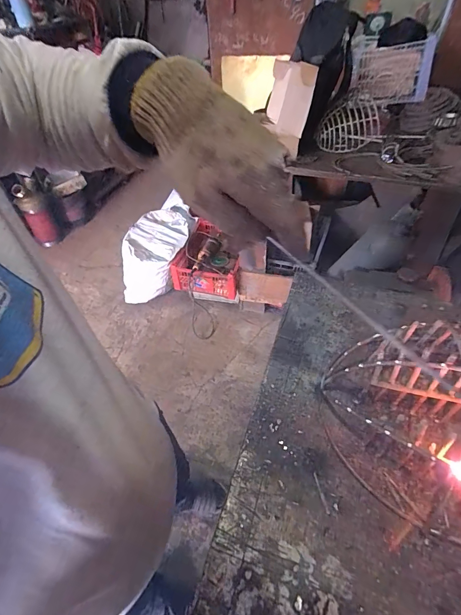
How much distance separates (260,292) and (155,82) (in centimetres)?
141.5

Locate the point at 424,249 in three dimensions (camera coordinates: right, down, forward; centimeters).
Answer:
(71.5, -21.4, 125.8)

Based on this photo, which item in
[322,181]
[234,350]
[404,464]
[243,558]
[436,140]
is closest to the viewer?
[243,558]

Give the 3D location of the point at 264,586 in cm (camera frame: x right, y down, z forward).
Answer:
(3.0, 25.1, 30.8)

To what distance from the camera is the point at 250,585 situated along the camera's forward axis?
1.012 ft

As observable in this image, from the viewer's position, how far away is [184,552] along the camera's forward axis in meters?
1.06

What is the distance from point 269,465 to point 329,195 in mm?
1755

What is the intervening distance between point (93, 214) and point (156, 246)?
50.14 inches

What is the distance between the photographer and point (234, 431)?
1319 millimetres

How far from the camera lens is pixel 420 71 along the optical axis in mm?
1247

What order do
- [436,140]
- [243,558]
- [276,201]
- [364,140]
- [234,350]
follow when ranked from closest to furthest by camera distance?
[276,201]
[243,558]
[436,140]
[364,140]
[234,350]

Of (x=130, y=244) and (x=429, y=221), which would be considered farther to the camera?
(x=130, y=244)

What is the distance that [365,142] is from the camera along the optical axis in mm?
1309

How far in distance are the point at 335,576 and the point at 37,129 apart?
1.593 ft

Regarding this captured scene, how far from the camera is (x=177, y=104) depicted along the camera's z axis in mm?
218

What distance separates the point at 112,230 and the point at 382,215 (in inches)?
70.42

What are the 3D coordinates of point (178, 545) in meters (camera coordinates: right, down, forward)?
(-0.168, 0.755, 1.069)

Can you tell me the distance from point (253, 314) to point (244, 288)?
6.99 inches

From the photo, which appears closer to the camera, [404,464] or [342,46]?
[404,464]

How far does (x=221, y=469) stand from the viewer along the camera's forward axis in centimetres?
120.2

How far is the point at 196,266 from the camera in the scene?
1558 mm

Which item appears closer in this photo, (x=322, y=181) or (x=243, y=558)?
(x=243, y=558)

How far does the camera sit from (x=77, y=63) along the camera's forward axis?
0.27m
